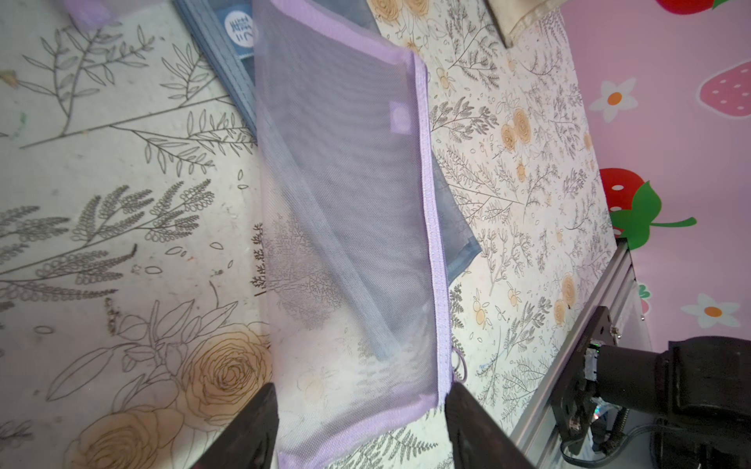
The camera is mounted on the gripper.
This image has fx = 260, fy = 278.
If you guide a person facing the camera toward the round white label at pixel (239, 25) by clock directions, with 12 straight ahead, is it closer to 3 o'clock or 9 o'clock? 3 o'clock
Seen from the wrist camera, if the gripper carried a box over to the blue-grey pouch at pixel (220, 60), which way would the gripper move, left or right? Left
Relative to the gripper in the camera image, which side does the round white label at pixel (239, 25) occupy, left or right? Left
